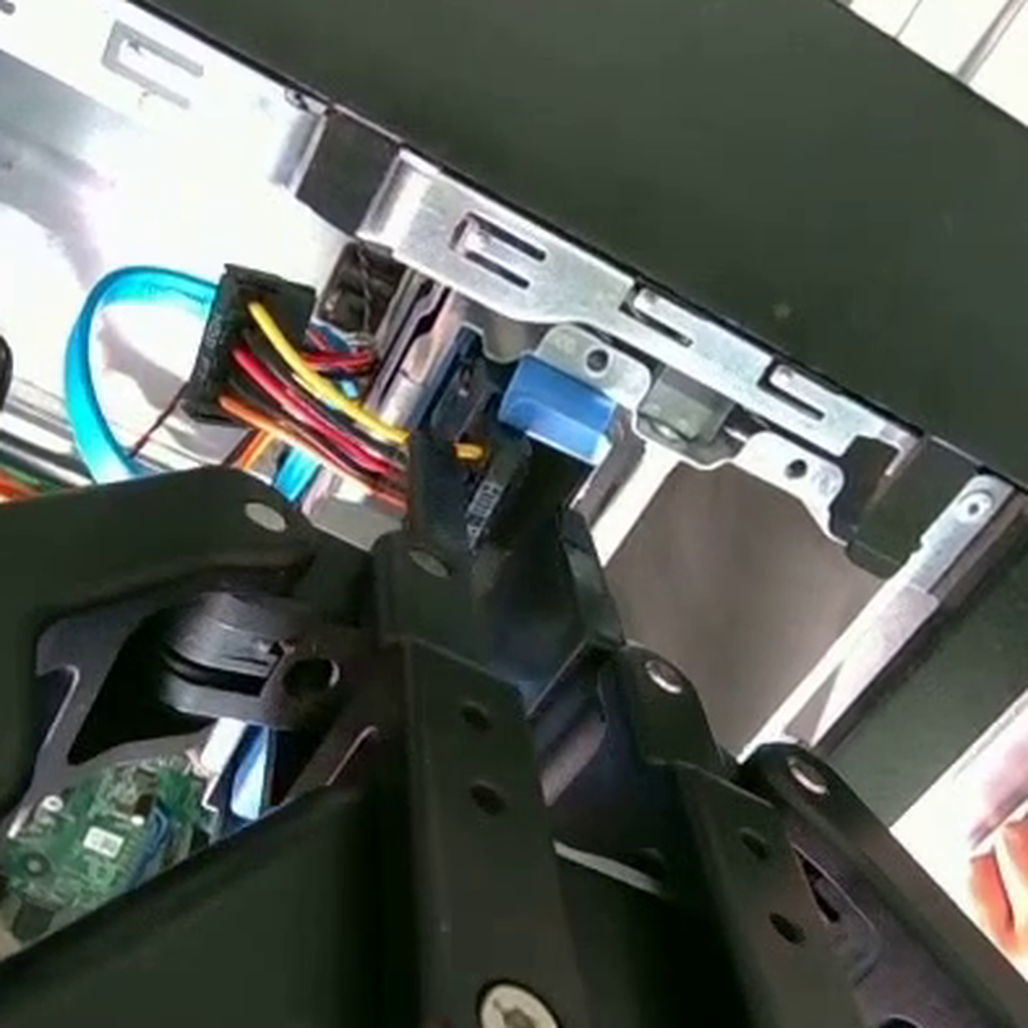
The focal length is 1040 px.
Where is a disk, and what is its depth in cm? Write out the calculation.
Location: (546, 403)
Opposite edges: (507, 384), (607, 435)
Apparent size = sqrt((607 - 507)**2 + (435 - 384)**2) = 112 px
True size ~ 1.6 cm
Distance = focal length * true size / apparent size = 1040 * 1.6 / 112 = 14.9 cm
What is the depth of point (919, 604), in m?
0.16
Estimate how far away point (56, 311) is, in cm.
30.7
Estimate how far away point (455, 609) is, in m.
0.11
